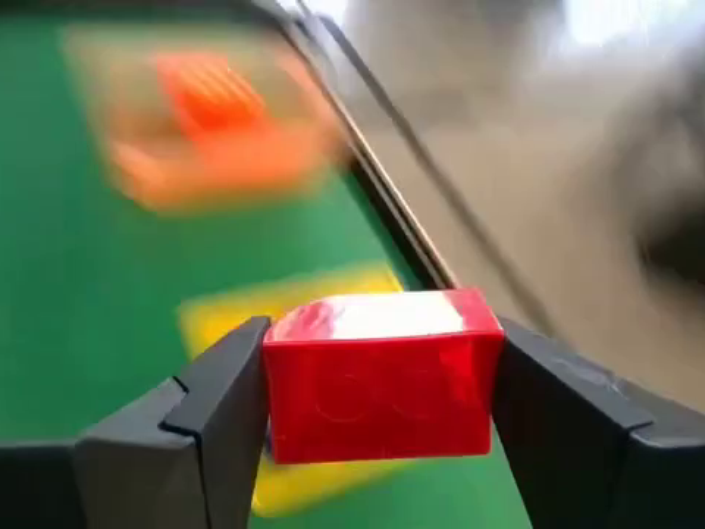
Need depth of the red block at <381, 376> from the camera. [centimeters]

around 9.1 centimeters

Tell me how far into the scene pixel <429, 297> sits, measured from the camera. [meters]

around 0.107 meters

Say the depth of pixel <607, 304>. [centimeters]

around 208.6 centimeters

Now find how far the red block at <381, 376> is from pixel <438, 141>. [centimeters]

around 230.6 centimeters

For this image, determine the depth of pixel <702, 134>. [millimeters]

around 2364 millimeters

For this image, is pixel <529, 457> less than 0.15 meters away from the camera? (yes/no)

yes

